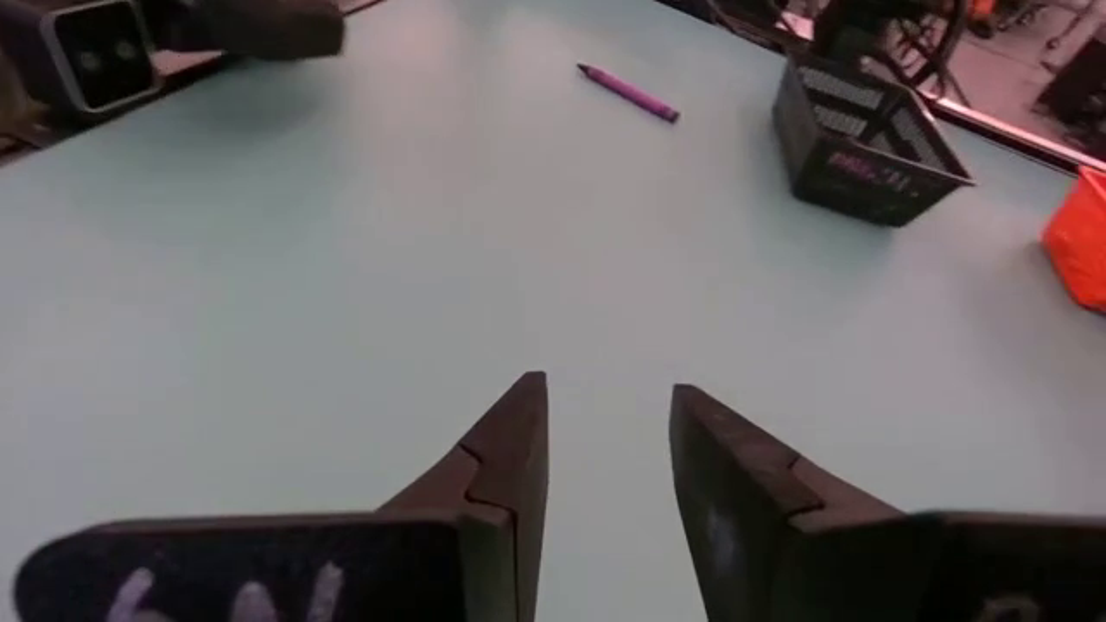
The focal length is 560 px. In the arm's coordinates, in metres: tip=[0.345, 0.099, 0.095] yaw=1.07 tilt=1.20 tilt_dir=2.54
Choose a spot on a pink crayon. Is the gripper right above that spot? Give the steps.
Pink crayon: pixel (597, 75)
Spot straight below the gripper: (520, 583)
Error right in the image ≈ 0.033 m
Error up in the image ≈ 0.374 m
Image right, in the arm's axes = (cos(yaw), sin(yaw)) = (cos(1.07), sin(1.07)) = (0.480, 0.877)
Image up, in the arm's axes = (-sin(yaw), cos(yaw)) = (-0.877, 0.480)
Move = error right × image right + error up × image up = 0.033 × (0.480, 0.877) + 0.374 × (-0.877, 0.480) = (-0.312, 0.208) m
New position = tip + move = (0.345, 0.099) + (-0.312, 0.208) = (0.033, 0.307) m
Length of the move = √((-0.312)² + 0.208²) = 0.375 m
Lined up (within 0.02 m)? 0.375 ≥ 0.02, so no
